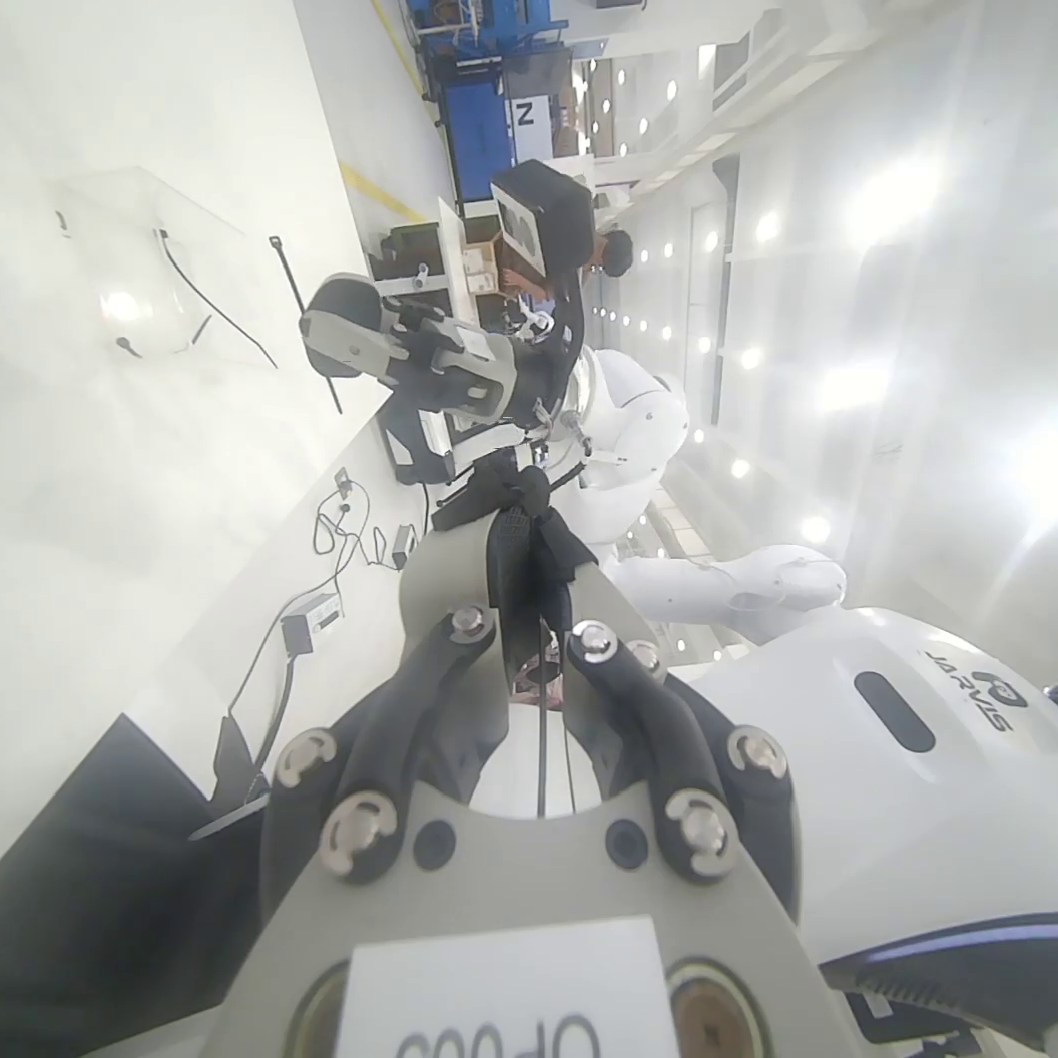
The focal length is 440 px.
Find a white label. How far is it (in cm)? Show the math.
Pixel: (578, 990)
Opposite edges: (348, 987), (665, 987)
Apparent span = 665 − 348 = 317 px
True span ≈ 3.3 cm
Depth = focal length × true span / apparent span = 440 × 3.3 / 317 = 4.6 cm
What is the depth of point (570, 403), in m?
0.314
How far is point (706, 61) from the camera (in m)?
4.713
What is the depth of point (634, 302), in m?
6.217
